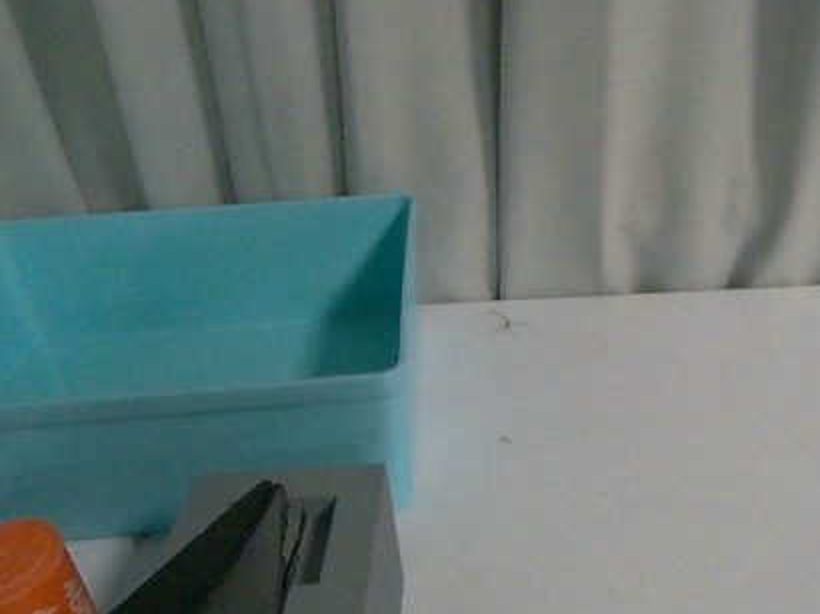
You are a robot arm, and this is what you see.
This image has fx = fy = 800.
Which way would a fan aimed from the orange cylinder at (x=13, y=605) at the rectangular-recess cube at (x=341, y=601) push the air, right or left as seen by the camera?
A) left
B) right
B)
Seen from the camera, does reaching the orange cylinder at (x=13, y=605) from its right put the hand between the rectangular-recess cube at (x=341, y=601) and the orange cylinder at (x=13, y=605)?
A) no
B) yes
B)
